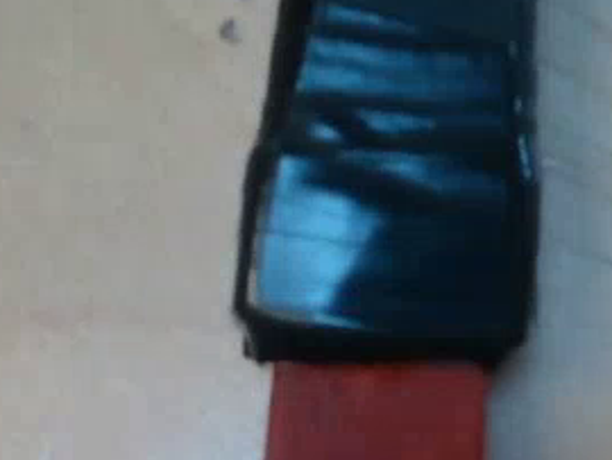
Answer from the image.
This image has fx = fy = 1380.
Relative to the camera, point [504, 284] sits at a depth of 12.0cm.
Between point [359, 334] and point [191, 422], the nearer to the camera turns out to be point [359, 334].
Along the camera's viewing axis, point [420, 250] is 12.0cm out.
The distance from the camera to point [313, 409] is 12.4cm.
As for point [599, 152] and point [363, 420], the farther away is point [599, 152].
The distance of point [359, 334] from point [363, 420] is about 0.9cm.
